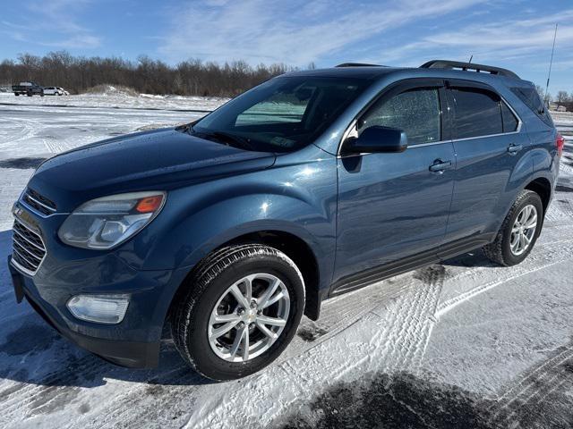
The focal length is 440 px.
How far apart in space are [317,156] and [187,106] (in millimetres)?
30640

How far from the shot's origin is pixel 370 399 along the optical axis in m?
2.48

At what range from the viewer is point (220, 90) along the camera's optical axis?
65.0m

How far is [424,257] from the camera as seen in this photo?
3.47 m

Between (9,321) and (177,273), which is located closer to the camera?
(177,273)

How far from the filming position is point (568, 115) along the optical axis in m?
42.1

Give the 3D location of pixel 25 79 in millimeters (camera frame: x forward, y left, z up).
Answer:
(75750, 44831, 23300)

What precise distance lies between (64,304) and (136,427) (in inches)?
28.6

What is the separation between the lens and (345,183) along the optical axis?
2748 millimetres

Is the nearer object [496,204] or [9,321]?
[9,321]

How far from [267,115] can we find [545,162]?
2.77 metres

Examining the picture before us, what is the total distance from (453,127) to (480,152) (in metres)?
0.34

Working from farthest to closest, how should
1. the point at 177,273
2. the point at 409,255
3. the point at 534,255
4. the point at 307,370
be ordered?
the point at 534,255 > the point at 409,255 > the point at 307,370 > the point at 177,273

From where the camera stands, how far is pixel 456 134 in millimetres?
3453

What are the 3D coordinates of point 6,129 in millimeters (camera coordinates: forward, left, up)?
(13398, 8501, 2598)

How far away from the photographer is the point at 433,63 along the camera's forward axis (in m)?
3.80

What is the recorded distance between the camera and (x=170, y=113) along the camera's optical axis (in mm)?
22156

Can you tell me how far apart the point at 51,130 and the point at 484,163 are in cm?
1304

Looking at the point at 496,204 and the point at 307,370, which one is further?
the point at 496,204

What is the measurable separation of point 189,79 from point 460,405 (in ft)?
235

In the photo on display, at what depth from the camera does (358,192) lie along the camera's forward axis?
2.81 metres

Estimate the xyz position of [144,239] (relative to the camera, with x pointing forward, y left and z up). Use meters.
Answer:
(2.15, 0.69, -0.12)

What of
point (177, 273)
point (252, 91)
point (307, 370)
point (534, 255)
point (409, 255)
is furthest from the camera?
point (534, 255)
